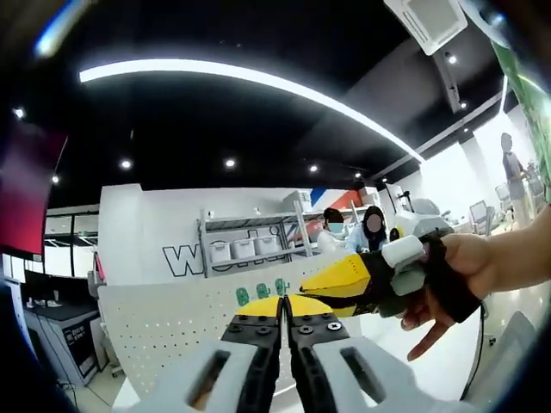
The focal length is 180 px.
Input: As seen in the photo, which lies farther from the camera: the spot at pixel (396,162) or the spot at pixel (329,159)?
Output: the spot at pixel (396,162)
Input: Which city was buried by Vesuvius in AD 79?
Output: Pompeii
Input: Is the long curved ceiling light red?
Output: No, it's white.
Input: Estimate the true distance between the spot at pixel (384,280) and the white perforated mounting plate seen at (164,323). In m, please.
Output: roughly 0.40 m
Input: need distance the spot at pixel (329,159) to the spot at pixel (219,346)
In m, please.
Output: roughly 4.09 m
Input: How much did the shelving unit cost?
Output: Can't tell from the photo.
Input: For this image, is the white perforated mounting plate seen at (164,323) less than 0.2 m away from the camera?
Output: no
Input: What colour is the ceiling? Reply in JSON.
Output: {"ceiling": "black"}
